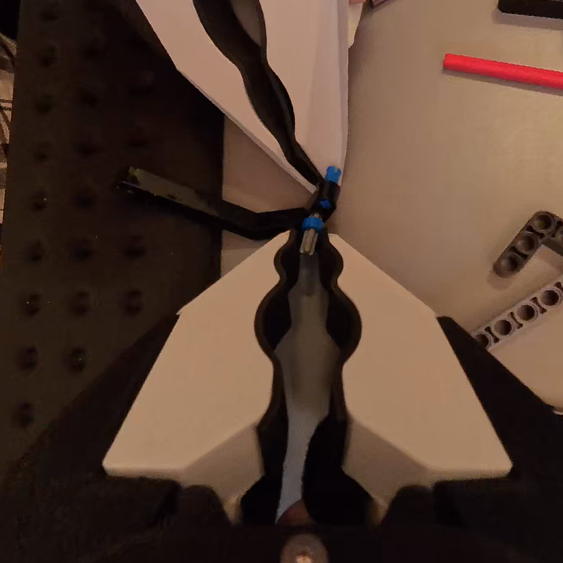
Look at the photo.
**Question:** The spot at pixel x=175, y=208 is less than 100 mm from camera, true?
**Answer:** no

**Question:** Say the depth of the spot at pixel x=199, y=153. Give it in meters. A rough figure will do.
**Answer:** Looks like 0.17 m.

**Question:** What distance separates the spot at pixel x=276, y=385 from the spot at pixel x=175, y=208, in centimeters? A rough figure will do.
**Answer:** Roughly 10 cm in a straight line.

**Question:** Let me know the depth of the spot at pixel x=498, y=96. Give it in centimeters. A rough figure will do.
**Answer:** The camera is 14 cm from the spot at pixel x=498, y=96.

